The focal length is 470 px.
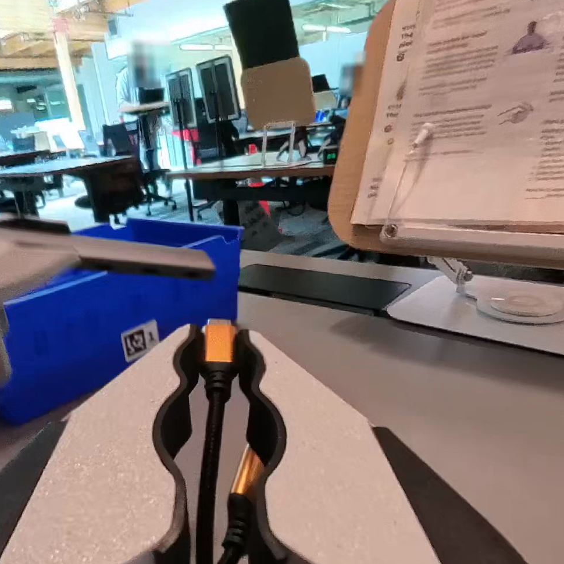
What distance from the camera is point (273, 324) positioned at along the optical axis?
0.520 metres

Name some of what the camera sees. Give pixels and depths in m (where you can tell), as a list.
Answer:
- orange-and-silver cable plug [219, 347]
- blue bin [121, 299]: 0.397 m

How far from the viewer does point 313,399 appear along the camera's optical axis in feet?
0.327

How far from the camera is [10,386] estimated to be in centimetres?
32.9

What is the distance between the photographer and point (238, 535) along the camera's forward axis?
0.110 meters

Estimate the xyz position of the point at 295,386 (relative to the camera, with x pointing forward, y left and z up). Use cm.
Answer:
(10.4, -0.3, -2.4)

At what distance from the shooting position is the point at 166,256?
0.718 feet

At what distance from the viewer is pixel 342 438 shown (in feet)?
0.290

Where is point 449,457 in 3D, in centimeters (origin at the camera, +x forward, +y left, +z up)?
(29.9, -10.6, -11.5)

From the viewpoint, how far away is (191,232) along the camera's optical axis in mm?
555

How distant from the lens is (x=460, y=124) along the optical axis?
0.437 metres
